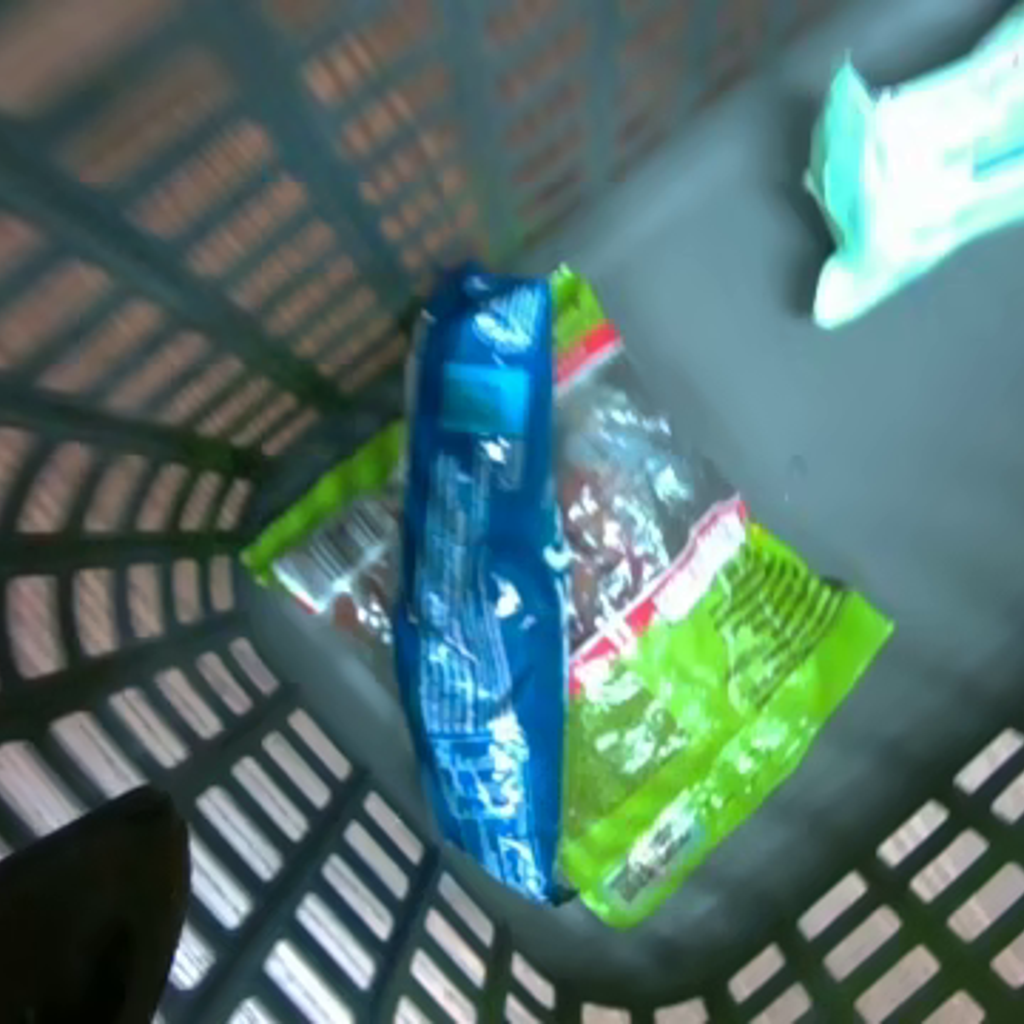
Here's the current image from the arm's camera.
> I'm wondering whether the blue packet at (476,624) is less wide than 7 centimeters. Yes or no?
yes
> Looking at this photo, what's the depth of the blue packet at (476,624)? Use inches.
10.1 inches
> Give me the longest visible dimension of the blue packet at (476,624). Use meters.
0.167 meters
